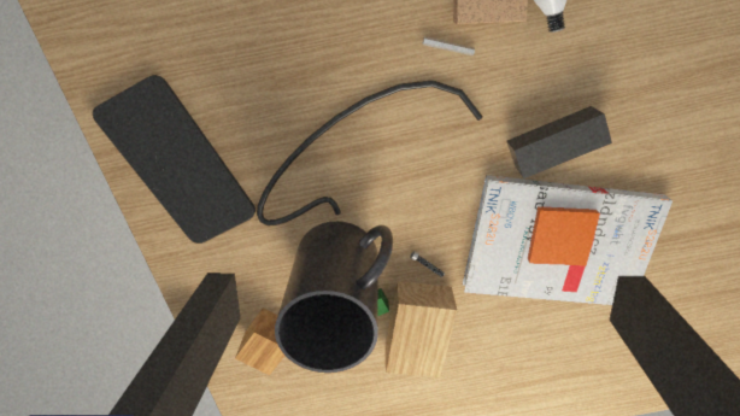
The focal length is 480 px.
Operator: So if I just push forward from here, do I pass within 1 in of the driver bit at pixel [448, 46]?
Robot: no
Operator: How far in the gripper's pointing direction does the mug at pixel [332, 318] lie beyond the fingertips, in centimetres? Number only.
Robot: 25.8
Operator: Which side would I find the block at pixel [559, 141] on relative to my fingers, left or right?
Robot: right
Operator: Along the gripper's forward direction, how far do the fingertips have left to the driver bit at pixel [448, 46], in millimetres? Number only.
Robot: 296
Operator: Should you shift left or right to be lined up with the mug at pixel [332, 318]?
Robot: left
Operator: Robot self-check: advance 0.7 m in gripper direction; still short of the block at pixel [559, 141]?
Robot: no
